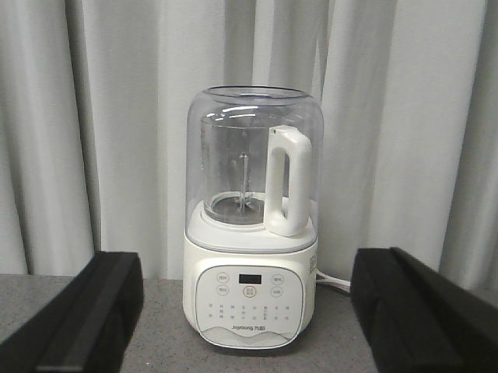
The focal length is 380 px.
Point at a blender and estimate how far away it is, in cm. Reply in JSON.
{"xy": [251, 233], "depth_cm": 53.8}
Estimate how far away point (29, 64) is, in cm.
61.2
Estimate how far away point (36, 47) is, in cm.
59.4
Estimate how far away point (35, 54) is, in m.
0.599
